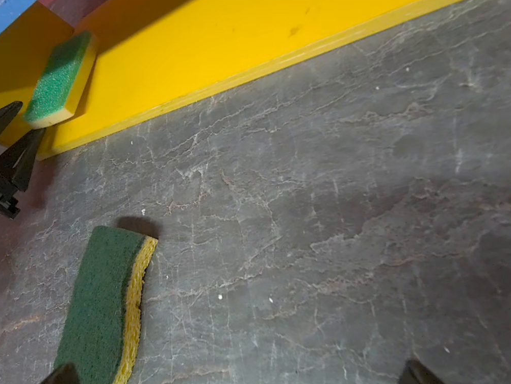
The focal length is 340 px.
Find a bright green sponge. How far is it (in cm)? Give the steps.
Position in the image: (60, 78)
Opposite edges: (41, 128), (87, 31)
Size in the image = sqrt((87 - 41)**2 + (128 - 31)**2) = 107 px
True size ~ 12.4 cm
Depth = focal length * true size / size in the image = 340 * 12.4 / 107 = 39.4 cm
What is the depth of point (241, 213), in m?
0.240
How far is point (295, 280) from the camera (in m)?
0.202
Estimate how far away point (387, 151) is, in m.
0.194
